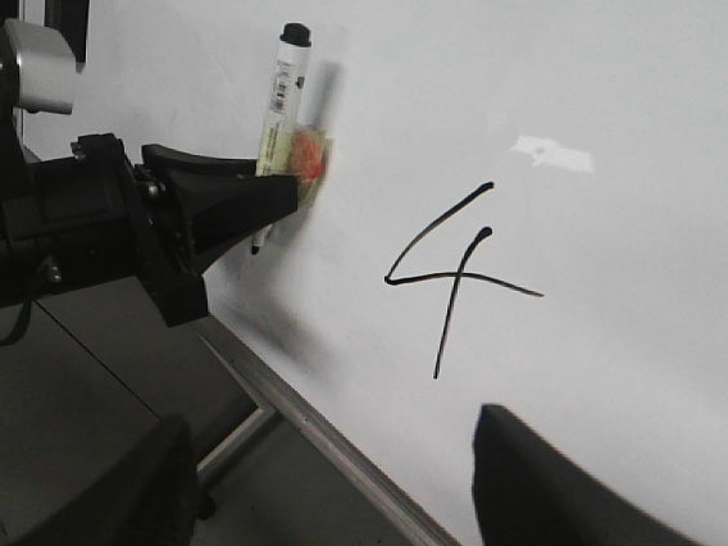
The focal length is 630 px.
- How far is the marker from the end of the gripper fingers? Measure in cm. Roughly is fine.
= 24
